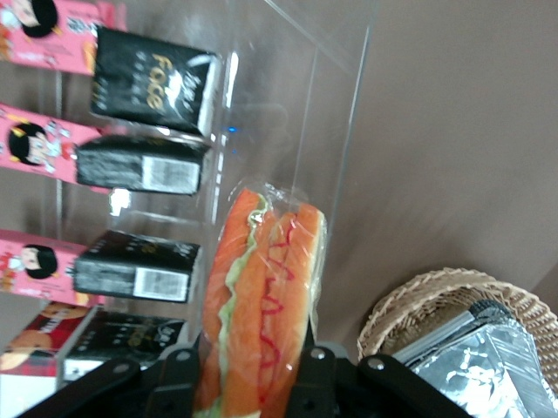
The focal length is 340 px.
- pixel of the sandwich: (266, 288)
